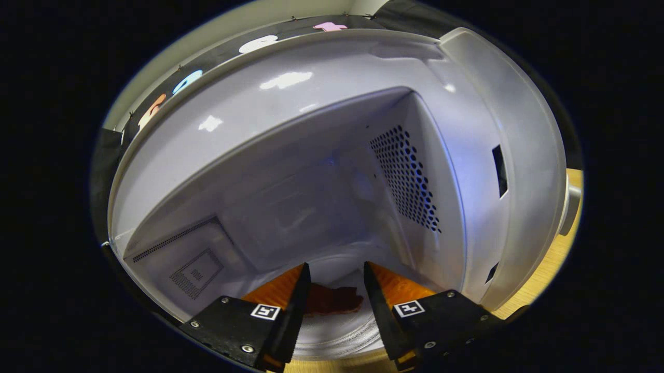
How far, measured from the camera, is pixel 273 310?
0.182 feet

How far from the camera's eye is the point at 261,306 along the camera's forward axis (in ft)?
0.185
